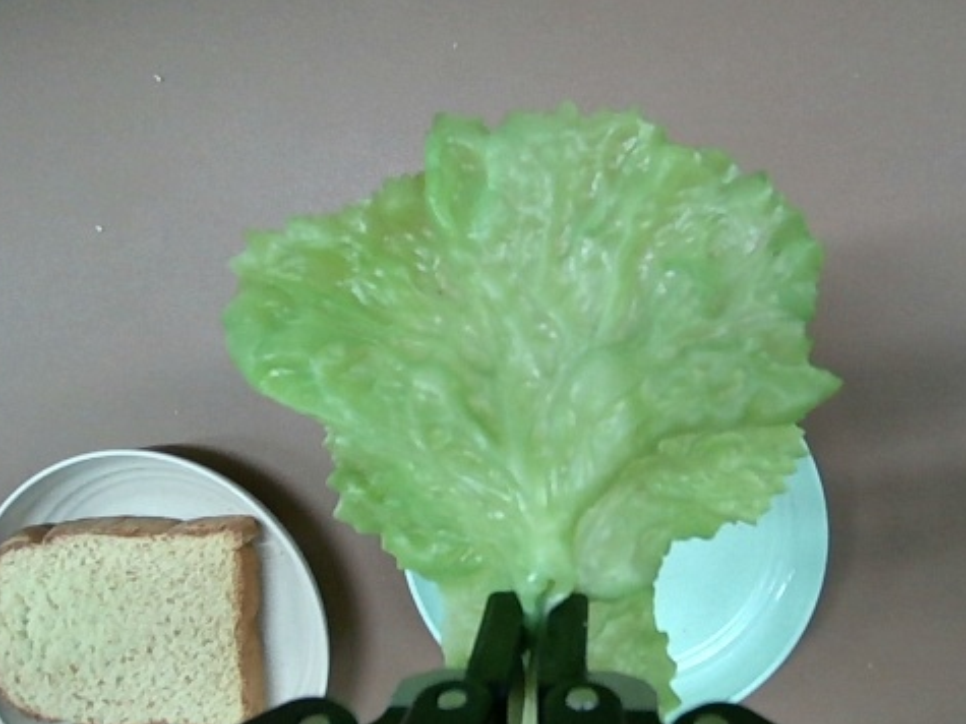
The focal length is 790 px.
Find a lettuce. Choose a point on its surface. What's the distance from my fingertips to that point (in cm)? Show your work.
Where the fingertips would meet: pixel (540, 643), depth ≈ 16.4 cm
Lettuce: pixel (544, 344), depth ≈ 14.6 cm
Forward = object depth - fingertip depth = 14.6 - 16.4 = -1.8 cm
Right of the fingertips ≈ 0.2 cm
Down from the fingertips ≈ -6.2 cm
Distance = sqrt(forward^2 + right^2 + down^2) = sqrt((-1.8)^2 + 0.2^2 + (-6.2)^2) = 6.5 cm
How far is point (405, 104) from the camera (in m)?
0.38
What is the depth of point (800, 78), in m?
0.35
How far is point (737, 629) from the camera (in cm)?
37.2
